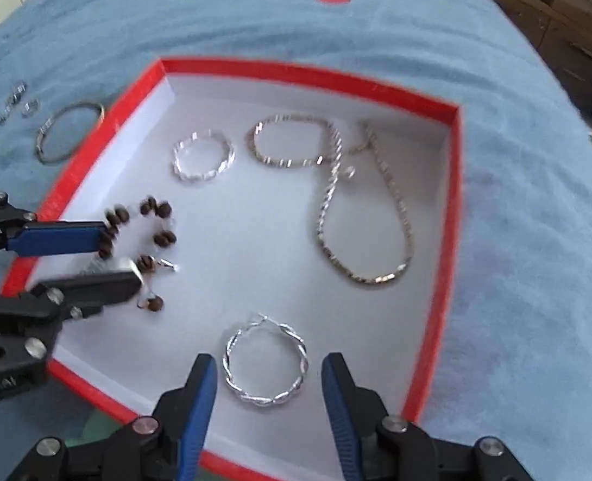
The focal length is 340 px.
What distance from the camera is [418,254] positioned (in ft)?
0.540

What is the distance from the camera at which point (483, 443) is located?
0.208 ft

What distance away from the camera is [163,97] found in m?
0.221

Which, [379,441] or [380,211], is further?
[380,211]

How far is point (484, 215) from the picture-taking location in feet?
0.573

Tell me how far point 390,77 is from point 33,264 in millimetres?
280

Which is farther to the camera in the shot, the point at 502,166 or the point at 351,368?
the point at 502,166

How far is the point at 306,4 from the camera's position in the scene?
32.2 centimetres

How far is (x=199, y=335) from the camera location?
150 millimetres

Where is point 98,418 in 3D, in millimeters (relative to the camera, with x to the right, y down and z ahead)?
(-98, 87, 127)

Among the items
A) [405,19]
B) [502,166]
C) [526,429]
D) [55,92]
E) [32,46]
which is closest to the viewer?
[526,429]

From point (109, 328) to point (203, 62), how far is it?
7.02 inches

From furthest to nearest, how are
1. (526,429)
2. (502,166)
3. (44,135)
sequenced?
(44,135)
(502,166)
(526,429)

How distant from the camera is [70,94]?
243 millimetres

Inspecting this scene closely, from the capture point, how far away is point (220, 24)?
11.50 inches

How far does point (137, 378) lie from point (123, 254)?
70mm

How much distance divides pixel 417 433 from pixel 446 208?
11.2 cm

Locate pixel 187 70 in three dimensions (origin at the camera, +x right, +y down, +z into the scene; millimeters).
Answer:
(-73, -122, 206)

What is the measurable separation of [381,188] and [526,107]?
200 millimetres

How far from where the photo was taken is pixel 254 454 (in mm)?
123

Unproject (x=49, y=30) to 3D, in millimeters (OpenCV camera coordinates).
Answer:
(-398, -375, 361)

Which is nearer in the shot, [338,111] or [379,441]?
[379,441]

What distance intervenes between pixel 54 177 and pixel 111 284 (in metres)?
0.133
